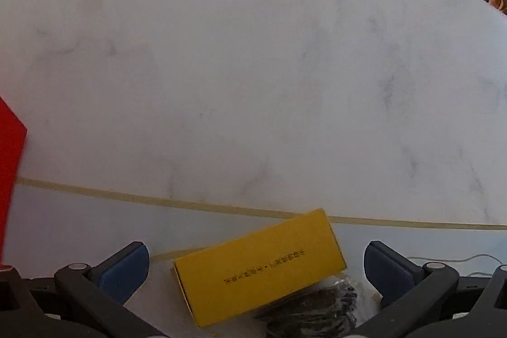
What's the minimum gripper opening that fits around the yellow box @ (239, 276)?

~2.9 centimeters.

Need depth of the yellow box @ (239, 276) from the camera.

~12.7 centimeters.

